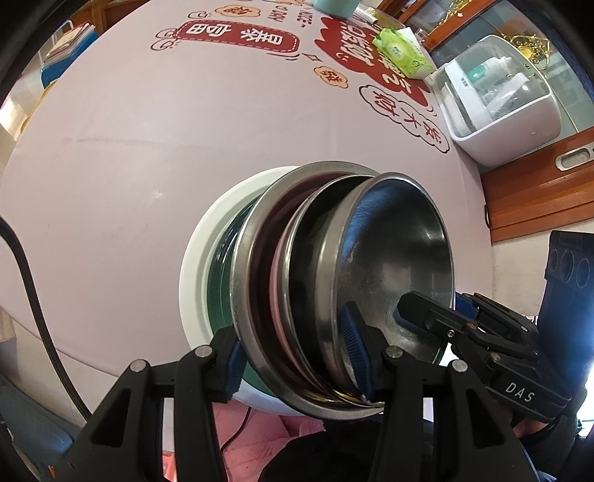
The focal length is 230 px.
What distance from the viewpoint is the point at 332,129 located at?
24.7cm

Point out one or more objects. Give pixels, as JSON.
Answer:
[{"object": "green tissue pack", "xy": [402, 53]}, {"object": "white lidded container", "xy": [498, 96]}]

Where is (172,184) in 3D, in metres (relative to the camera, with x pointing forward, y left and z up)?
(0.178, 0.111, 0.060)

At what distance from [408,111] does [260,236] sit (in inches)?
15.75

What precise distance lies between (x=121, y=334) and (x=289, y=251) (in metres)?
0.171

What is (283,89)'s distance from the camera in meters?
0.235

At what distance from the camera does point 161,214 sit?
0.563ft

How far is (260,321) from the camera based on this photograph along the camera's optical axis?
9.2 centimetres

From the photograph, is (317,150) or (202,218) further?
(317,150)

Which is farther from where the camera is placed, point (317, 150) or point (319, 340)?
point (317, 150)

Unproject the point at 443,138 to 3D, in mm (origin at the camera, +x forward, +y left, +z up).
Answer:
(350, -298, 230)

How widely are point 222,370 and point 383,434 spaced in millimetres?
57

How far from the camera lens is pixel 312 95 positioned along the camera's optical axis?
24.8 cm

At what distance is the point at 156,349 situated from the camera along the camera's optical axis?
15.3 centimetres

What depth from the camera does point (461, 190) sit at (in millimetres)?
337

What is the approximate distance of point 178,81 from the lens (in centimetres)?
19.0

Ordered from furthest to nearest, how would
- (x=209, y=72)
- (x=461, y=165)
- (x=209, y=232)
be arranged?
(x=461, y=165) > (x=209, y=72) > (x=209, y=232)

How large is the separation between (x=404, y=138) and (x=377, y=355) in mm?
337
